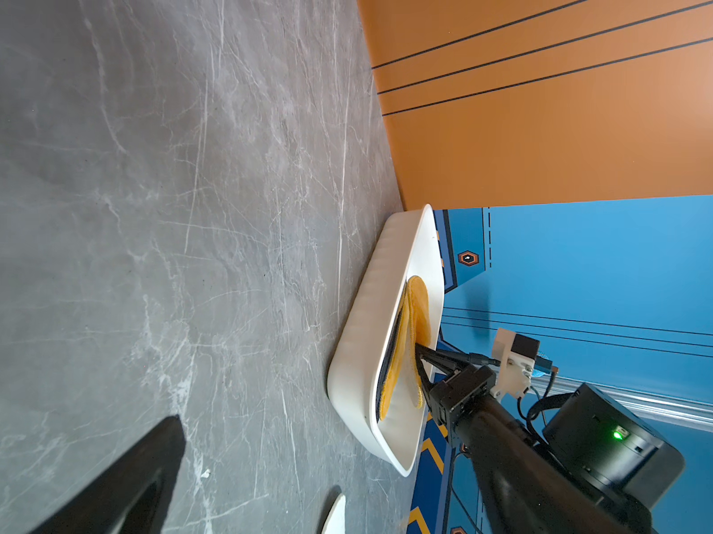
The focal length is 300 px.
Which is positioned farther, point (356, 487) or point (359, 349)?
point (356, 487)

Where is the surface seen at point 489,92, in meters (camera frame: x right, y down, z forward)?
(0.197, -0.245, 0.466)

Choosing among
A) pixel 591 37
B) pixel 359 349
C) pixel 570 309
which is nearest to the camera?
pixel 359 349

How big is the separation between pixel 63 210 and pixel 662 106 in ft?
2.080

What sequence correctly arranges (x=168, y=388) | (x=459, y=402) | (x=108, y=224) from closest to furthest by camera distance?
(x=108, y=224), (x=168, y=388), (x=459, y=402)

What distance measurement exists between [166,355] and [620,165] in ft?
2.045

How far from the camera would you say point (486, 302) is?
78.8 centimetres

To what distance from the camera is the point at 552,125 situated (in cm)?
47.1

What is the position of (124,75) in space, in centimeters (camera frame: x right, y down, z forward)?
(-13.3, -10.3, 15.8)

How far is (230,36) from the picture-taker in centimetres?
22.4

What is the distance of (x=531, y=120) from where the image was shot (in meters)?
0.475

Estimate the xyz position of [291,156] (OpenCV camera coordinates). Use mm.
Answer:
(-67, -104, 294)

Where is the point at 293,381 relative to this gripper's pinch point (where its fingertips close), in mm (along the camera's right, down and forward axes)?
(-58, 63, 214)

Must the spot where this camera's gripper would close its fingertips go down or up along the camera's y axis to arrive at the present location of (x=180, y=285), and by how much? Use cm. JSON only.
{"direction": "up", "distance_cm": 3.7}

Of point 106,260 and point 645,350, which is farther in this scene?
point 645,350

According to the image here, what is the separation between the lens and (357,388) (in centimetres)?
33.0

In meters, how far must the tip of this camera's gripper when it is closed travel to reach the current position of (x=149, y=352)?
0.146

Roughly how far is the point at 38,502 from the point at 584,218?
0.725 meters

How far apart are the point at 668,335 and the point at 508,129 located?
55.6 centimetres

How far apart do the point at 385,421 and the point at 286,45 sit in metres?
0.518

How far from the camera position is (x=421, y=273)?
0.617 meters

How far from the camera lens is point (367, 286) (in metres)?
0.424

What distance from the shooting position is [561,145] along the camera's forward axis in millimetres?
486

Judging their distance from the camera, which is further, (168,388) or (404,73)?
(404,73)

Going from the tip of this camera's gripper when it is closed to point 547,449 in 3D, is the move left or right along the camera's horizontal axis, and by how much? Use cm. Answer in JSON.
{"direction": "right", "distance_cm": 17.9}

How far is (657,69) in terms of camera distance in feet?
1.315

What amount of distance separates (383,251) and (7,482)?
0.408m
